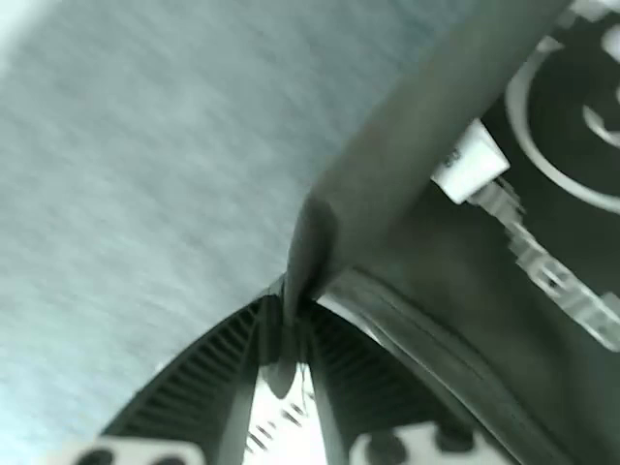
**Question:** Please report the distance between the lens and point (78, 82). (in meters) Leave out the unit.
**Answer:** 0.179

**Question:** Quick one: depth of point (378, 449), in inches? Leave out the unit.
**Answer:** 3.0

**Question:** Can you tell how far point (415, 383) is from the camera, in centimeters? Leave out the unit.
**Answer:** 9.2

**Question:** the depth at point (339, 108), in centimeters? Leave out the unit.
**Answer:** 16.9

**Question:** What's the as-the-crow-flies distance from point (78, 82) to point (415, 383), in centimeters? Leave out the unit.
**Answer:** 17.0

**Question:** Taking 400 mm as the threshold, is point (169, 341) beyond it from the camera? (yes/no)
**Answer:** no

